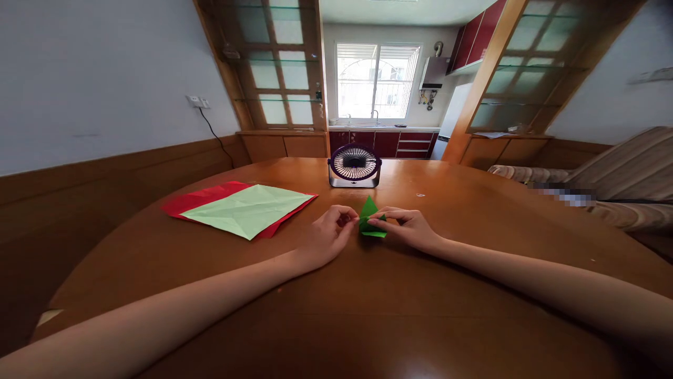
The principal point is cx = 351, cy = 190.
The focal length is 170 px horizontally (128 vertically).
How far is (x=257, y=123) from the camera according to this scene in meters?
1.837

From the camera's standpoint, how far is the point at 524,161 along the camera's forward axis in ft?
6.039

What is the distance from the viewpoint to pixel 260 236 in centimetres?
32.2

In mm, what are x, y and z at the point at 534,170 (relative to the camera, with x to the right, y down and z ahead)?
(1583, -231, 1451)

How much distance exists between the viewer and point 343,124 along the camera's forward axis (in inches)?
124.77

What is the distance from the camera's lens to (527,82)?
1.548 metres

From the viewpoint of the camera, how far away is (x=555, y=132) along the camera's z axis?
1767mm

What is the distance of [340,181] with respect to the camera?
1.857ft

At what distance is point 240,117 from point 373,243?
81.63 inches

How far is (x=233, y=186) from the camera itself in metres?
0.519

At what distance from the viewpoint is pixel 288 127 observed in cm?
188.6

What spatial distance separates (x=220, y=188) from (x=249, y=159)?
146.8 cm

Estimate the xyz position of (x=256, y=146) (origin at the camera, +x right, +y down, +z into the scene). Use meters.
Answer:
(-0.948, -0.590, 1.665)

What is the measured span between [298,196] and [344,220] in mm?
234

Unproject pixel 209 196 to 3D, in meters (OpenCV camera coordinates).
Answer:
(-0.388, 0.021, 0.457)

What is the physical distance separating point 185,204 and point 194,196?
0.135 ft
